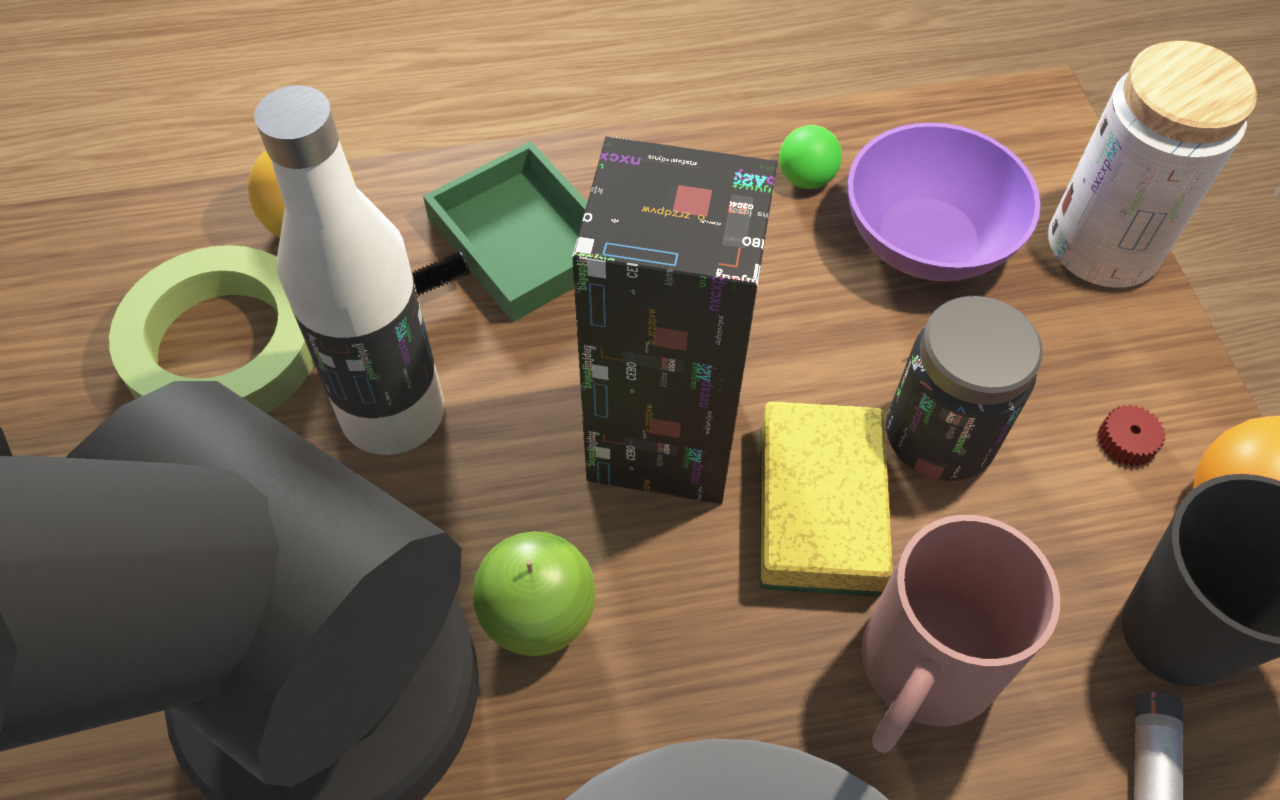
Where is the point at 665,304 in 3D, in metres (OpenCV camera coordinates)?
(0.011, -0.040, 0.484)

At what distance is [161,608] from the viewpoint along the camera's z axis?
33.7cm

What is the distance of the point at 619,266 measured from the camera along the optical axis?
1.535ft

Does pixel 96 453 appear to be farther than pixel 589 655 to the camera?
No

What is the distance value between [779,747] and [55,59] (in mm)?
1848

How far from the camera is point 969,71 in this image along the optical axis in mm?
1903

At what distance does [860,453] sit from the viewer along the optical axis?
61.4 centimetres

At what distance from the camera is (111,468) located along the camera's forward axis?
0.35 metres

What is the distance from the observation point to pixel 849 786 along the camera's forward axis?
0.53m

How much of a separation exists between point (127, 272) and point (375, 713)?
1.249 ft

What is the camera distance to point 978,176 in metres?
0.73

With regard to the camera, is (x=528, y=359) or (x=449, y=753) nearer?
(x=449, y=753)

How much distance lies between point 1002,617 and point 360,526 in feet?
1.08

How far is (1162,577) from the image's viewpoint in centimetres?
53.0

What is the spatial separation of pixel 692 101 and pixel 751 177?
1.42 meters

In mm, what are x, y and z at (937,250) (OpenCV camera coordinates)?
(186, -93, 720)

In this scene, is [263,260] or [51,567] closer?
[51,567]

